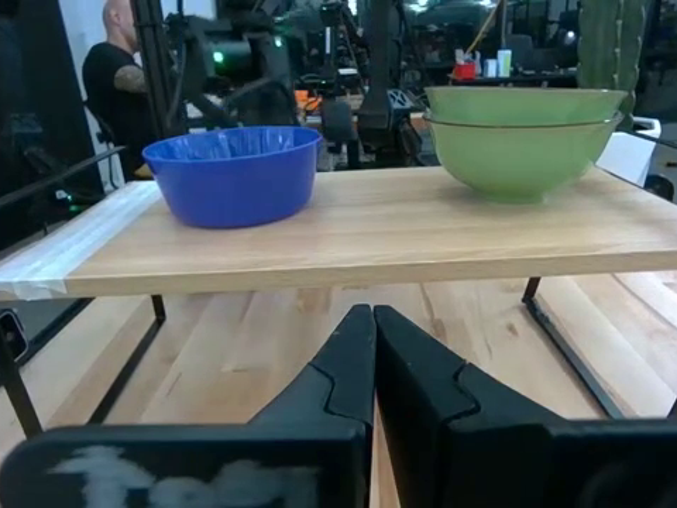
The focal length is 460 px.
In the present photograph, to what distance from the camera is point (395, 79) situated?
671 mm

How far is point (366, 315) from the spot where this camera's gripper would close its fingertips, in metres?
0.013

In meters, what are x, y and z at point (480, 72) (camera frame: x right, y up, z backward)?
(1.049, 1.342, -3.373)

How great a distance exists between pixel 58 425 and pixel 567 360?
401mm

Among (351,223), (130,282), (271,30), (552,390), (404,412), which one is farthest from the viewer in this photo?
(271,30)

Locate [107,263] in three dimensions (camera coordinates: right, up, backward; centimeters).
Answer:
(-12.4, -0.5, -24.5)

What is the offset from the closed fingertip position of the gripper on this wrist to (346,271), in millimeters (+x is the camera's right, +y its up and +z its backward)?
(-7, 10, -117)

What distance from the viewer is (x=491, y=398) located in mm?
64

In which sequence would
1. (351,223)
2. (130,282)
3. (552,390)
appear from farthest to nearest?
(552,390) > (351,223) > (130,282)

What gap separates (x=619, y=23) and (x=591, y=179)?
296 millimetres

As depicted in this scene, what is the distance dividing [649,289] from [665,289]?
0.015m

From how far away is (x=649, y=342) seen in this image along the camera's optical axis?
1.265ft

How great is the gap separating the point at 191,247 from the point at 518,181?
0.633ft

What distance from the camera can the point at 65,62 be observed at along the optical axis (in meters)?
2.515

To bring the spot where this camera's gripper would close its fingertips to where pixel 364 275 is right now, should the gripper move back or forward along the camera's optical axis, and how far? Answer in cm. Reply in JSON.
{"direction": "forward", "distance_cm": 11.8}

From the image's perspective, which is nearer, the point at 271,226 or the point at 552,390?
the point at 271,226

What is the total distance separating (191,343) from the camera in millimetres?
423

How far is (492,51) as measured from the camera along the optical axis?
136.19 inches

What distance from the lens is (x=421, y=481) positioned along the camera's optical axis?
0.234ft

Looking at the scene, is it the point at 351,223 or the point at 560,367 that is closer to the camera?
the point at 351,223

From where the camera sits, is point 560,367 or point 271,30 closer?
point 560,367

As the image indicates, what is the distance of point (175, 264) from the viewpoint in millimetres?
239

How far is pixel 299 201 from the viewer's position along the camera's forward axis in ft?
0.970

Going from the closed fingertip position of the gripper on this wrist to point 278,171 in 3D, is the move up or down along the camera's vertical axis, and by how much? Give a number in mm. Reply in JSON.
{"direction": "up", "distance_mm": 68}

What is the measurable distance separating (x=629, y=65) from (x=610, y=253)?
0.431m

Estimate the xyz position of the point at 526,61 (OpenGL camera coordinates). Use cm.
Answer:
(143.0, 146.3, -345.5)
